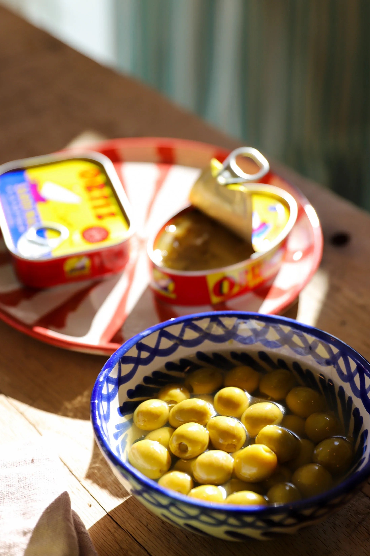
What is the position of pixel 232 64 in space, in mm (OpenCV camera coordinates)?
(127, -574, 1766)

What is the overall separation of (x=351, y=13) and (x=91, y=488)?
1434 millimetres

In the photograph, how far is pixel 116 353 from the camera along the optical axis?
0.49 m

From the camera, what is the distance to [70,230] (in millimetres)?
696

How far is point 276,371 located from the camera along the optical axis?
0.51 m

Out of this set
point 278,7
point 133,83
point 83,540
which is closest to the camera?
point 83,540

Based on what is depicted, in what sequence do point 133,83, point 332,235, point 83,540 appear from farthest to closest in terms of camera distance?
point 133,83 → point 332,235 → point 83,540

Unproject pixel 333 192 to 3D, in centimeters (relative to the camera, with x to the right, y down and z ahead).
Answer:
(43, -25, 190)

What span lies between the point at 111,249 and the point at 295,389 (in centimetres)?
27

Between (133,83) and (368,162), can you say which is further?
(368,162)

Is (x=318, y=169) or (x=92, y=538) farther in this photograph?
(x=318, y=169)

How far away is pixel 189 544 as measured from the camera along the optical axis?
1.58 feet

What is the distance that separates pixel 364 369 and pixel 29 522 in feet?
0.86

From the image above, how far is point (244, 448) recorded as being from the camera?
0.45 m

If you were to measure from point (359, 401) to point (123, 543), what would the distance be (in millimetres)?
202

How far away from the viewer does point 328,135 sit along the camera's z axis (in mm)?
1789

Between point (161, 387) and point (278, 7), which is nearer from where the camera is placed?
point (161, 387)

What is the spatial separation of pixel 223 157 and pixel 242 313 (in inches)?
15.5

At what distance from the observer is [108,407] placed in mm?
478

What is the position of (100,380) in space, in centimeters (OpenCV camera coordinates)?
(-6, 7, 48)

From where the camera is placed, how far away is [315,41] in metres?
1.66

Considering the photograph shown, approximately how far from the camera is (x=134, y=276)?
718 mm

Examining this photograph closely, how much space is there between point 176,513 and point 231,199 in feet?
1.21
